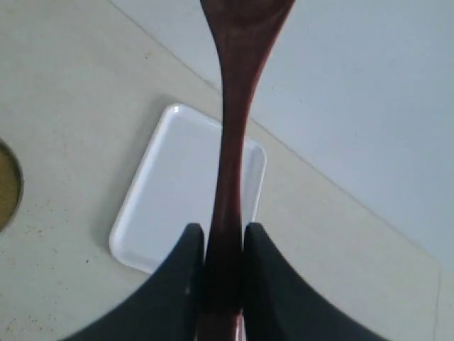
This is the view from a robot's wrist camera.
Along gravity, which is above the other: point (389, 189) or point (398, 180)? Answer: It's point (398, 180).
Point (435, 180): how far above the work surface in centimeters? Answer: Its height is 15.6 cm.
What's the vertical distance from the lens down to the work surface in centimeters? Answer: The camera is at 47.8 cm.
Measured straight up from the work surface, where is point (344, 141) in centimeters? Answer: It's 9.8 cm up.
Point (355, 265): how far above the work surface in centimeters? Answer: It's 0.0 cm up.
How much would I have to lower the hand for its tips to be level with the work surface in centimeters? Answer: The tips are 36.7 cm up.
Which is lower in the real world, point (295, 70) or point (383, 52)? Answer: Point (295, 70) is lower.
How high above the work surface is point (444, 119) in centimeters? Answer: It's 24.2 cm up.
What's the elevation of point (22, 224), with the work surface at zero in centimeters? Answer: Its height is 0.0 cm.
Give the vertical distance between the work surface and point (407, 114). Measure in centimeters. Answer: Its height is 21.2 cm.
